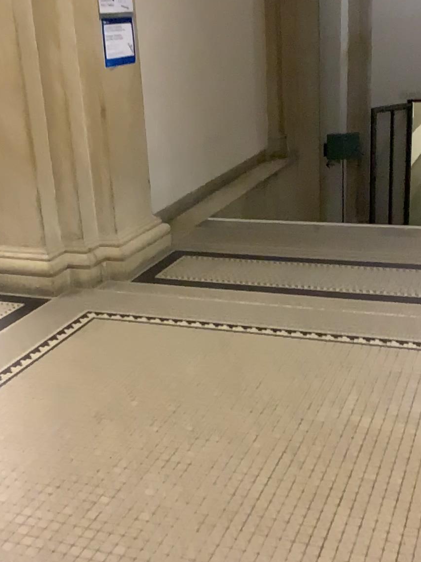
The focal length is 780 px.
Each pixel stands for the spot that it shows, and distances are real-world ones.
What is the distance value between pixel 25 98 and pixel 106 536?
2.89 metres

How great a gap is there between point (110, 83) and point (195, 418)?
8.05 feet

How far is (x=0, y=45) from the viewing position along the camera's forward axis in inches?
175

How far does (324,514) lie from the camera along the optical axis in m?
2.56

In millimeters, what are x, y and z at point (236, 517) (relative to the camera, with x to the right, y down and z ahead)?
(83, 776, 2569)

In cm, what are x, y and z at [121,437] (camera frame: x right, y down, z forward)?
(-35, 62, 311)

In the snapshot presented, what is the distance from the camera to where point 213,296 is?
4544 millimetres

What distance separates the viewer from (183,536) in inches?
98.3

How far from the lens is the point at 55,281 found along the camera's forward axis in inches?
194

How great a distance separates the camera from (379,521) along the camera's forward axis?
8.21 ft

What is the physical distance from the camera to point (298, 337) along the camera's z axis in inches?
156

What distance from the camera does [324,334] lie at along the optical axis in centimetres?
398

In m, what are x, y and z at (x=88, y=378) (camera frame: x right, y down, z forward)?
(-0.57, 0.45, 3.65)

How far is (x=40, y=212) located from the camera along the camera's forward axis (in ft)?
16.0
